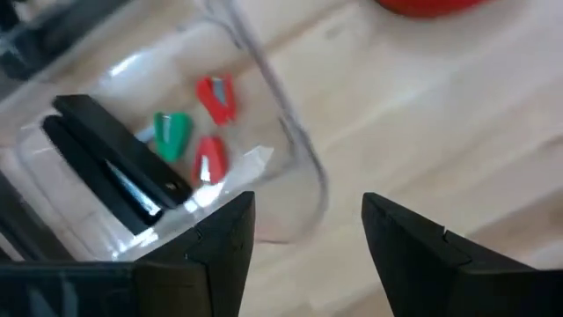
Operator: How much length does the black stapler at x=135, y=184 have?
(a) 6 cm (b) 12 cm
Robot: b
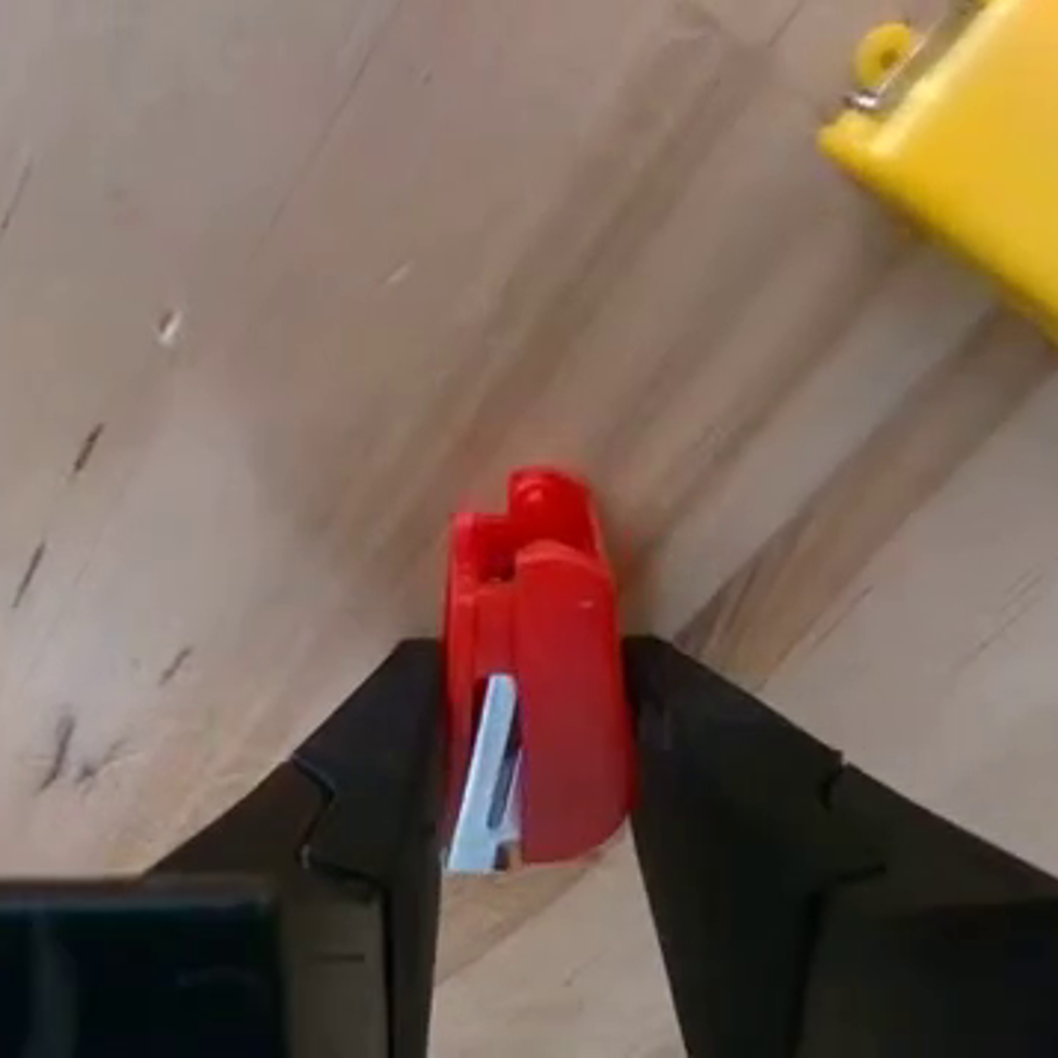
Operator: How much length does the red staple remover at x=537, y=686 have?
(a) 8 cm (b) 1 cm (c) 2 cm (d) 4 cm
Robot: d
